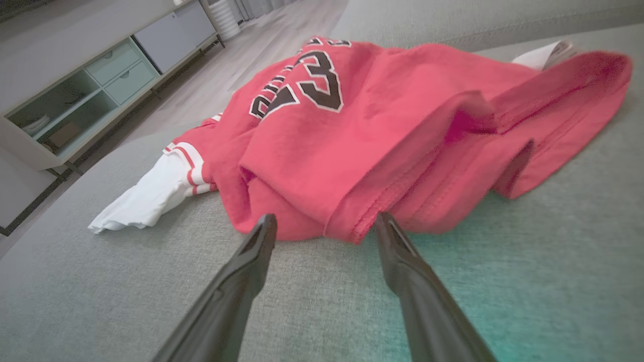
is point x=263, y=144 more distant from the lens than point x=429, y=257
Return a boolean.

True

Compute the norm of the vector from point x=466, y=246 to point x=203, y=77. Answer in a sentence.

The vector from point x=466, y=246 to point x=203, y=77 has a length of 2538 millimetres.

What's the range from the camera to point x=203, y=77? Answer in a sentence.

The estimated depth of point x=203, y=77 from the camera is 2120 millimetres.

